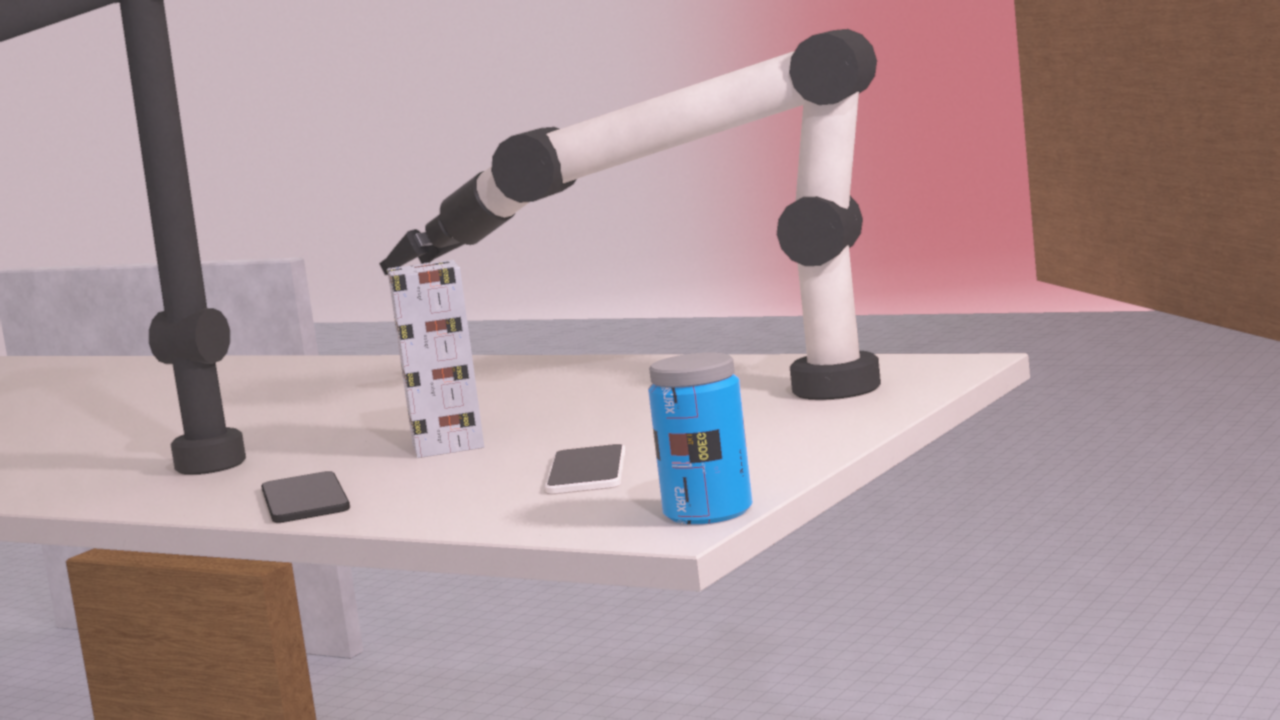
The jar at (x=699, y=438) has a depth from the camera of 1.62 meters.
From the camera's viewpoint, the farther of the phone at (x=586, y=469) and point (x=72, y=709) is point (x=72, y=709).
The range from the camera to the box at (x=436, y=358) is 2.00 meters.
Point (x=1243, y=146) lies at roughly 5.54 meters from the camera.
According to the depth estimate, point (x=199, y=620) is 3.14 meters from the camera.
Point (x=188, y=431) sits 2.07 meters from the camera.
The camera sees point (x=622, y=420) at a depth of 2.08 meters.
